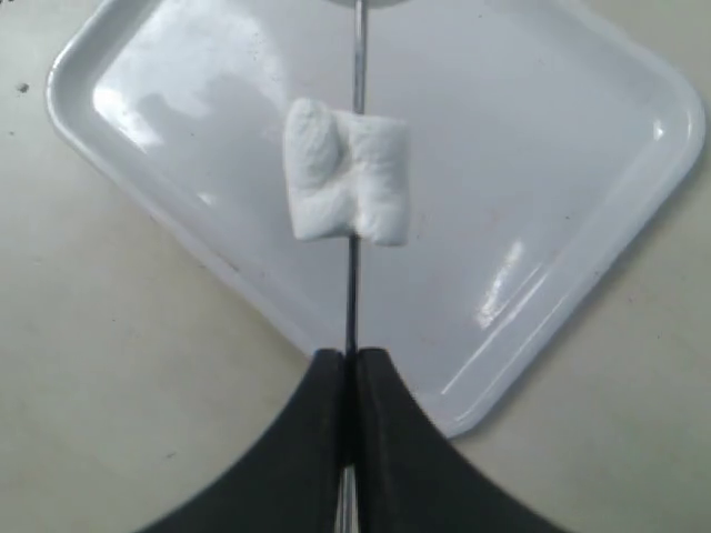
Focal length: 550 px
Q: Need to know the nearer one: the surface at column 604, row 410 or the surface at column 393, row 448.
A: the surface at column 393, row 448
Q: distance camera the surface at column 678, row 104
A: 23.1 cm
Q: Find the distance between the surface at column 209, row 47 and the surface at column 604, row 410.
A: 24.5 cm
Q: camera to the surface at column 209, row 47 distance pls
A: 27.0 cm
Q: Can you estimate how far the surface at column 678, row 104 is from the surface at column 144, row 139?
A: 24.1 cm
